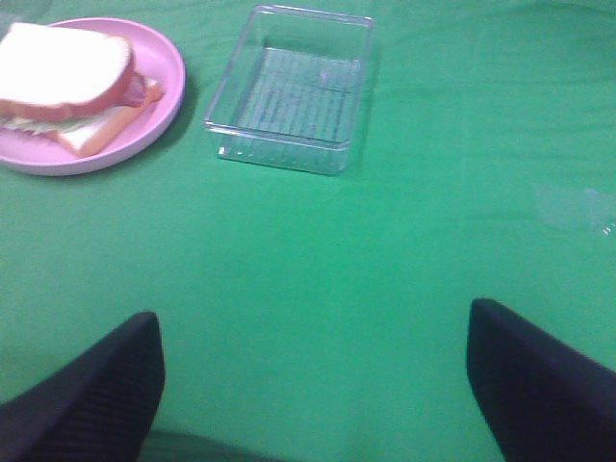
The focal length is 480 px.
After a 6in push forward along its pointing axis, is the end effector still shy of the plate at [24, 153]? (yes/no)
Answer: Yes.
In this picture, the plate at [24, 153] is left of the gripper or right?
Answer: Left.
